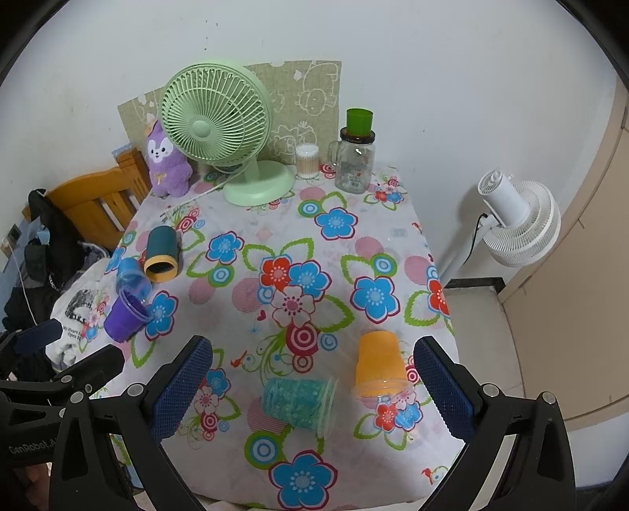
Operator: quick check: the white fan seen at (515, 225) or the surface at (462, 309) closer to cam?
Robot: The white fan seen at (515, 225).
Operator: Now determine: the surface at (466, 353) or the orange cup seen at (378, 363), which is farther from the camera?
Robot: The surface at (466, 353).
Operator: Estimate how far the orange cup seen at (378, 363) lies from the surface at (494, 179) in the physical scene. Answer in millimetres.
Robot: 577 millimetres.
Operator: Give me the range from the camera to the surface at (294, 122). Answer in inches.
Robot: 20.4 inches.
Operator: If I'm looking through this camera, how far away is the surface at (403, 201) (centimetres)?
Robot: 51.3 centimetres.
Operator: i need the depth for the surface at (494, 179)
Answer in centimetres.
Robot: 47.6 centimetres.
